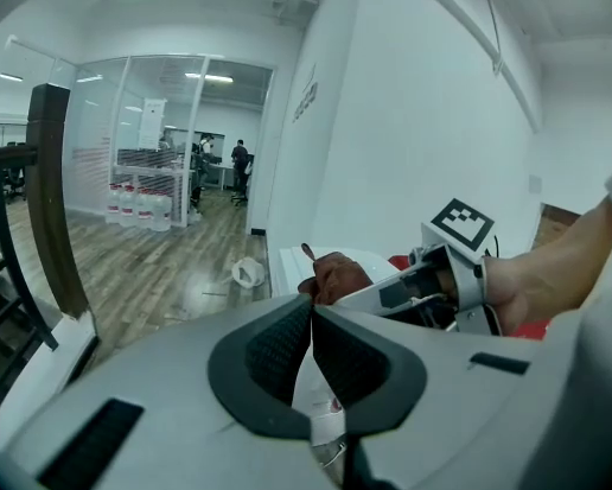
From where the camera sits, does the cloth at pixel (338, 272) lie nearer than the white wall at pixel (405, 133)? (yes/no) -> yes
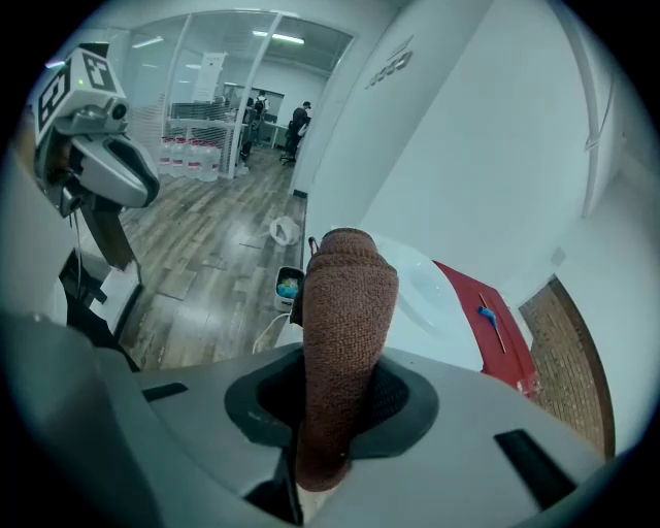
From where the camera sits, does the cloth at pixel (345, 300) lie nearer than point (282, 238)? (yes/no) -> yes
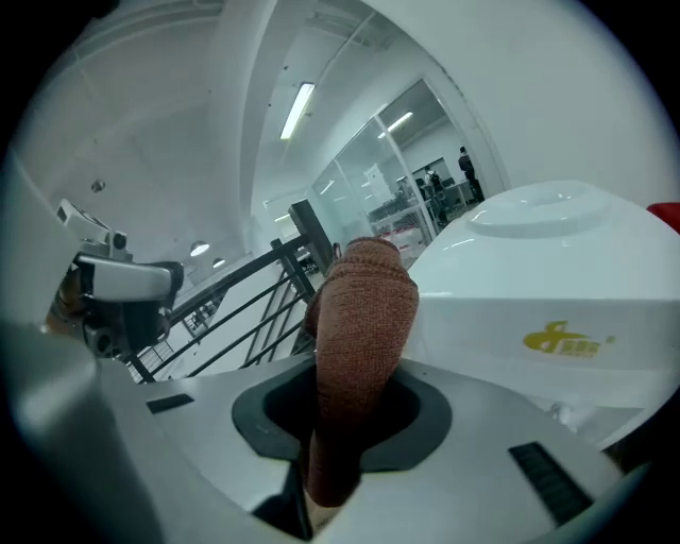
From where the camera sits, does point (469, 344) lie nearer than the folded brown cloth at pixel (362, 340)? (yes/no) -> no
